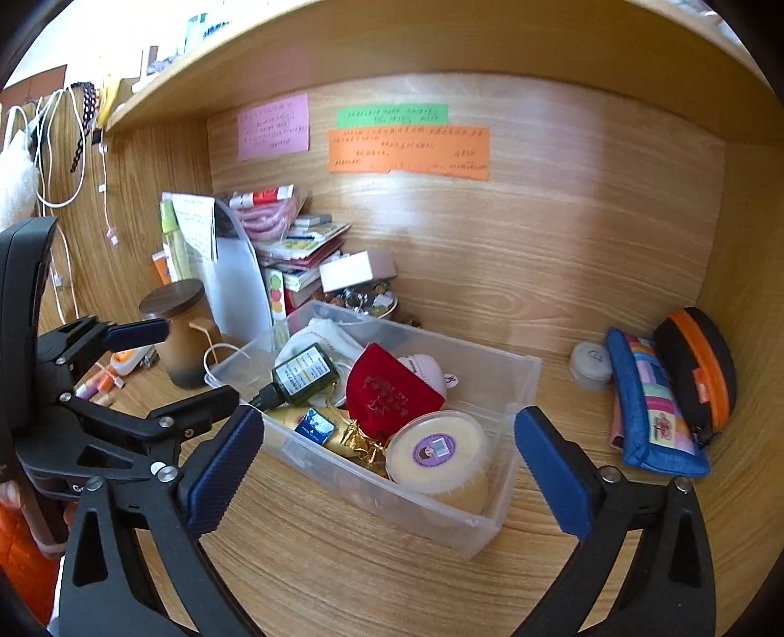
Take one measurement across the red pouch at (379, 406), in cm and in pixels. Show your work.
Physical size ≈ 6.2 cm
Edges: (361, 429), (409, 370)
Apparent size = √((409 − 361)² + (429 − 370)²) = 76 px
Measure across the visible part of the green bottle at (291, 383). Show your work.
Physical size ≈ 4.1 cm
Edges: (279, 365), (305, 403)
Apparent size = √((305 − 279)² + (403 − 365)²) = 46 px
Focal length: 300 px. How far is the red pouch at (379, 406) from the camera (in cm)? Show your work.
Distance = focal length × physical size ÷ apparent size = 300 × 6.2 ÷ 76 = 24.5 cm
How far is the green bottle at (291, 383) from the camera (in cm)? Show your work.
Distance = focal length × physical size ÷ apparent size = 300 × 4.1 ÷ 46 = 26.7 cm
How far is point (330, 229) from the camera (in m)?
0.37
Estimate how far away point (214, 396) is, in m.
0.13
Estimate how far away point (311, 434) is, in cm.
23.5
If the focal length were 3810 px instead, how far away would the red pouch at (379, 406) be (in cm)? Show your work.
Distance = focal length × physical size ÷ apparent size = 3810 × 6.2 ÷ 76 = 310.8 cm
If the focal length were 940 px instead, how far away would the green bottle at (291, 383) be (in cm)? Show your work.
Distance = focal length × physical size ÷ apparent size = 940 × 4.1 ÷ 46 = 83.8 cm
